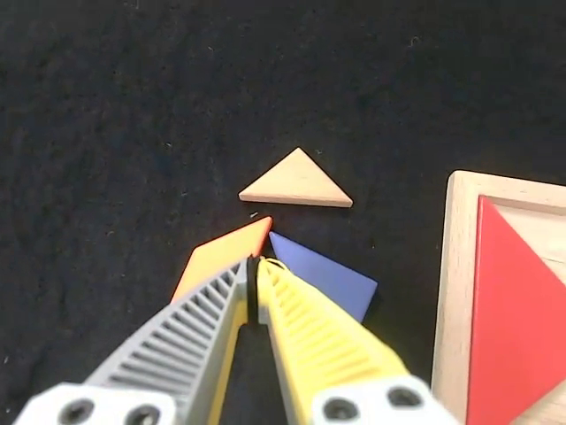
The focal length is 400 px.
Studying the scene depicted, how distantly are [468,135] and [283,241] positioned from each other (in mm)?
98

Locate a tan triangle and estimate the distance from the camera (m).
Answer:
(296,181), 0.172 m

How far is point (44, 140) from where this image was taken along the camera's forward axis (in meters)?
0.195

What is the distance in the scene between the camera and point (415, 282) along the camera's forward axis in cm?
16.2

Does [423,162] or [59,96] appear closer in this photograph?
[423,162]

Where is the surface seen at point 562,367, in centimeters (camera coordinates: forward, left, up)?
(14.2, -10.3, -5.7)

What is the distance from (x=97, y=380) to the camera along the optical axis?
0.079 m

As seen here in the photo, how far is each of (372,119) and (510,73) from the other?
70 mm

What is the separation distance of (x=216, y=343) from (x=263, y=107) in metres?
0.130

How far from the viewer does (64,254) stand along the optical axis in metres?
0.176

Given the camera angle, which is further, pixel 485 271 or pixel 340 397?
pixel 485 271

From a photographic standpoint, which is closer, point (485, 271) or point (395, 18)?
point (485, 271)

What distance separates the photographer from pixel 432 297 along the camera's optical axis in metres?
0.160

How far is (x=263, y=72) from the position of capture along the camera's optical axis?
0.661 feet

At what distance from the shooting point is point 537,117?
184 millimetres

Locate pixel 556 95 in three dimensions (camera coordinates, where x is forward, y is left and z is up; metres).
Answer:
(0.187, -0.132, 0.052)

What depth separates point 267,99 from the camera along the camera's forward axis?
19.6 centimetres

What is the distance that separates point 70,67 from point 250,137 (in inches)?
4.11

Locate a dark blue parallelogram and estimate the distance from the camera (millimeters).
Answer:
[326, 277], 156 millimeters
